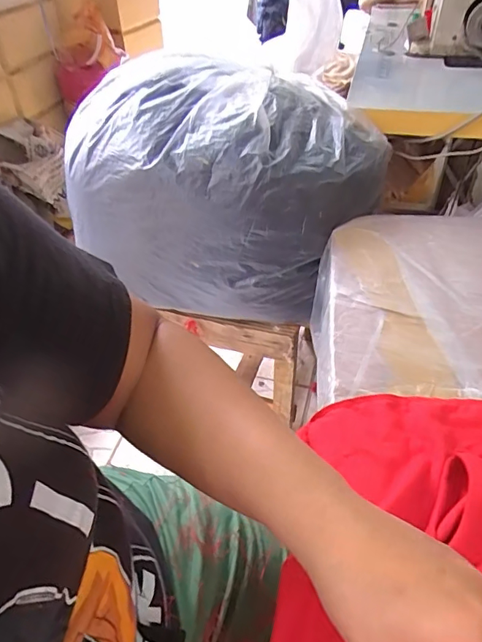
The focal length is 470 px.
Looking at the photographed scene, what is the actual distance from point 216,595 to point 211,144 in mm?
536

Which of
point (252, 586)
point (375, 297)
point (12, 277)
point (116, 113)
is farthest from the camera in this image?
point (116, 113)

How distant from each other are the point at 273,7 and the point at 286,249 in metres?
1.576

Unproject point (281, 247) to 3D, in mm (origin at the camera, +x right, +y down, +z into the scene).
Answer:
(58, -106, 676)

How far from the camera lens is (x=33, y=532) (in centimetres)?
20.1

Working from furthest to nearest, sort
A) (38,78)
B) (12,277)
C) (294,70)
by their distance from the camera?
(38,78) > (294,70) > (12,277)

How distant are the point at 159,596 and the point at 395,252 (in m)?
0.480

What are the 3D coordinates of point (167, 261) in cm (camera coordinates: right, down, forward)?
(-11.6, -9.4, 73.9)

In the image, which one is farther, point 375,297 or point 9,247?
point 375,297

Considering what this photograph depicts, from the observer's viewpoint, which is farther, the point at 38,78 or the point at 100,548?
the point at 38,78

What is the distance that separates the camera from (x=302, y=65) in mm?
785

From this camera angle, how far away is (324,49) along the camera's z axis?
0.804 m

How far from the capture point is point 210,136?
0.641 m

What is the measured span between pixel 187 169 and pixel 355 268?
0.872 ft

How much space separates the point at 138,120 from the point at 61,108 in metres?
1.033

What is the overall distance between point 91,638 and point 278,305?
1.841 feet

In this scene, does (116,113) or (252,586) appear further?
(116,113)

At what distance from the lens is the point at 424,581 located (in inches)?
8.04

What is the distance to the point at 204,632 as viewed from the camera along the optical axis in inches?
15.93

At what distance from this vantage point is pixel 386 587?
0.672ft

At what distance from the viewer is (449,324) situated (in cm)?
50.3

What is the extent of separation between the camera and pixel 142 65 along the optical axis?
2.555 ft

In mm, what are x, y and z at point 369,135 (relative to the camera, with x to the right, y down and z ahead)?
(188, -271, 681)
